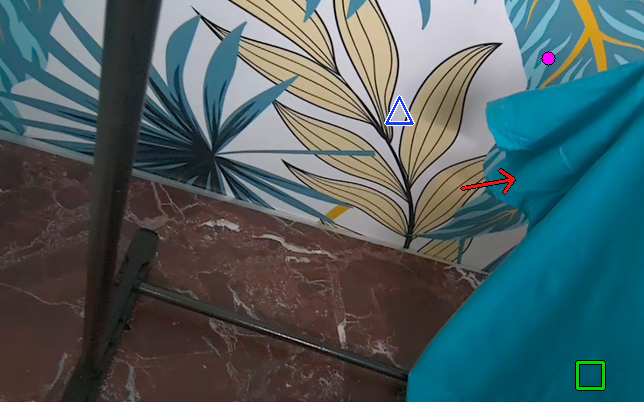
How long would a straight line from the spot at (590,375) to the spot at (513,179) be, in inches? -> 7.0
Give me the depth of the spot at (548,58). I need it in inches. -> 20.7
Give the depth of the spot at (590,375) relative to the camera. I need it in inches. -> 14.6
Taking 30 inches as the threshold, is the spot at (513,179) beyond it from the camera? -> No.
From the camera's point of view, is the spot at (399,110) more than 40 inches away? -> No.
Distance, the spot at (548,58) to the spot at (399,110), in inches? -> 7.2
